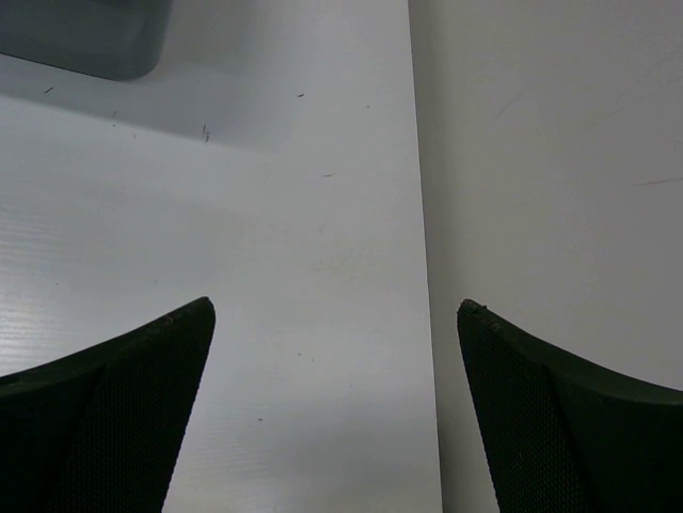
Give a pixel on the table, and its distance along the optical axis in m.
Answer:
(336, 309), 0.382 m

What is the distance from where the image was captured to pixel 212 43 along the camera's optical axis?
0.395m

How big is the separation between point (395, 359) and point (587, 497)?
0.330m

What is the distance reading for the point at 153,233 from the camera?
327mm

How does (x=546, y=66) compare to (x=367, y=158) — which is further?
(x=367, y=158)

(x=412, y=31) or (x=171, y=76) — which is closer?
(x=171, y=76)

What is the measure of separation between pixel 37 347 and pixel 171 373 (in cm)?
22.9

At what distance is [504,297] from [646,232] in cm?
13.1

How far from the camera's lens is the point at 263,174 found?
0.383m

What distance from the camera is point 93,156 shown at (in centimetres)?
32.1

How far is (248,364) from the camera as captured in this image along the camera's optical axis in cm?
33.4

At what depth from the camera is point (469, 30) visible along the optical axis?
47.3cm

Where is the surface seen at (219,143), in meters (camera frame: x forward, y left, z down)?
(0.371, 0.117, -0.097)

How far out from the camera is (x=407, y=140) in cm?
47.6

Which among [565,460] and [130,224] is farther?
[130,224]

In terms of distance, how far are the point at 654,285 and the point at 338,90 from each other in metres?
0.339

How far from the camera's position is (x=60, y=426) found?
7.1cm

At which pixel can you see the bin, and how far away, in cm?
(85,37), 28.7 cm

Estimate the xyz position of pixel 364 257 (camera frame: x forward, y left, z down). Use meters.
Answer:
(0.409, -0.013, 0.003)
